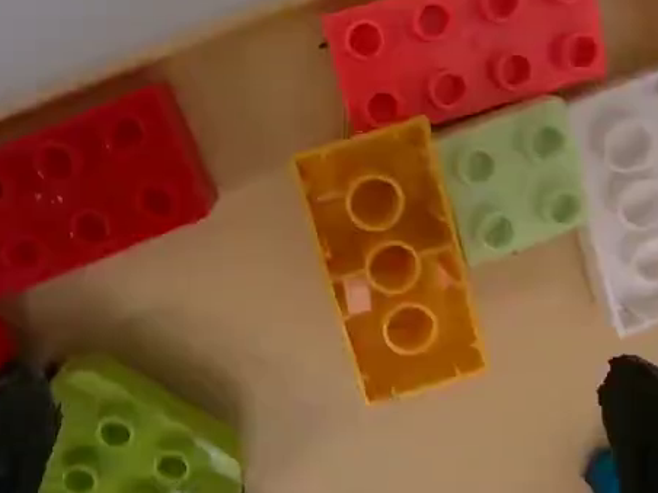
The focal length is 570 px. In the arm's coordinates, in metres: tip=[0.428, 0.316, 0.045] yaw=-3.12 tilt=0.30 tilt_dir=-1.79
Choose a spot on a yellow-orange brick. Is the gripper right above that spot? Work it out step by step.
Yellow-orange brick: at (392, 268)
Spot straight below the gripper: (314, 274)
Offset right in the picture ≈ 0.017 m
Offset up in the picture ≈ 0.008 m
Picture right, in the arm's axes = (cos(yaw), sin(yaw)) = (cos(-3.12), sin(-3.12)) = (-1.000, -0.022)
Picture up, in the arm's axes = (-sin(yaw), cos(yaw)) = (0.022, -1.000)
Move = offset right × picture right + offset up × picture up = 0.017 × (-1.000, -0.022) + 0.008 × (0.022, -1.000) = (-0.017, -0.008) m
Goal = tip + move = (0.428, 0.316) + (-0.017, -0.008) = (0.411, 0.308) m
Distance to move = √((-0.017)² + (-0.008)²) = 0.019 m
Lined up (within 0.02 m)? 0.019 < 0.02, so yes
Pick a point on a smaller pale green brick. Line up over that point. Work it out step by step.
Smaller pale green brick: at (513, 181)
Spot straight below the gripper: (314, 274)
Offset right in the picture ≈ 0.047 m
Offset up in the picture ≈ 0.028 m
Picture right, in the arm's axes = (cos(yaw), sin(yaw)) = (cos(-3.12), sin(-3.12)) = (-1.000, -0.022)
Picture up, in the arm's axes = (-sin(yaw), cos(yaw)) = (0.022, -1.000)
Move = offset right × picture right + offset up × picture up = 0.047 × (-1.000, -0.022) + 0.028 × (0.022, -1.000) = (-0.046, -0.029) m
Goal = tip + move = (0.428, 0.316) + (-0.046, -0.029) = (0.382, 0.287) m
Distance to move = √((-0.046)² + (-0.029)²) = 0.054 m
Lined up before moving (within 0.02 m)? 0.054 ≥ 0.02, so no
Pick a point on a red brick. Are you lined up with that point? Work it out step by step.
Red brick: at (476, 34)
Spot straight below the gripper: (314, 274)
Offset right in the picture ≈ 0.038 m
Offset up in the picture ≈ 0.062 m
Picture right, in the arm's axes = (cos(yaw), sin(yaw)) = (cos(-3.12), sin(-3.12)) = (-1.000, -0.022)
Picture up, in the arm's axes = (-sin(yaw), cos(yaw)) = (0.022, -1.000)
Move = offset right × picture right + offset up × picture up = 0.038 × (-1.000, -0.022) + 0.062 × (0.022, -1.000) = (-0.037, -0.063) m
Goal = tip + move = (0.428, 0.316) + (-0.037, -0.063) = (0.391, 0.253) m
Distance to move = √((-0.037)² + (-0.063)²) = 0.073 m
Lined up (within 0.02 m)? 0.073 ≥ 0.02, so no
